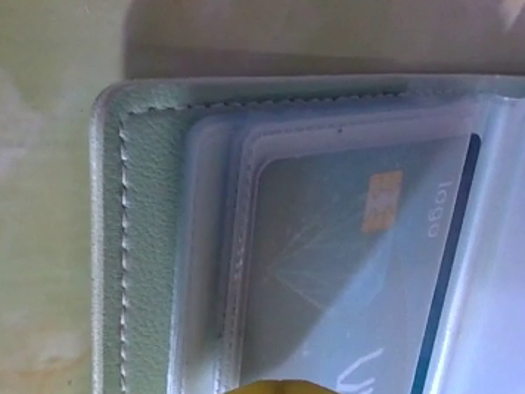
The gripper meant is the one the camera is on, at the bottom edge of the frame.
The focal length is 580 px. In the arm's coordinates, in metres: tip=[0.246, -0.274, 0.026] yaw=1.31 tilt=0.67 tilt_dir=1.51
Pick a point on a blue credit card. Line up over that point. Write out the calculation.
Blue credit card: pixel (350, 266)
Spot straight below the gripper: (263, 361)
Gap right in the picture ~ 0.019 m
Gap up in the picture ~ 0.012 m
Picture right, in the arm's axes = (cos(yaw), sin(yaw)) = (cos(1.31), sin(1.31)) = (0.258, 0.966)
Picture up, in the arm's axes = (-sin(yaw), cos(yaw)) = (-0.966, 0.258)
Move = gap right * picture right + gap up * picture up = 0.019 * (0.258, 0.966) + 0.012 * (-0.966, 0.258) = (-0.007, 0.021) m
Goal = tip + move = (0.246, -0.274) + (-0.007, 0.021) = (0.239, -0.253) m
Distance to move = sqrt((-0.007)**2 + 0.021**2) = 0.022 m
Lined up already (within 0.02 m)? 0.022 >= 0.02, so no
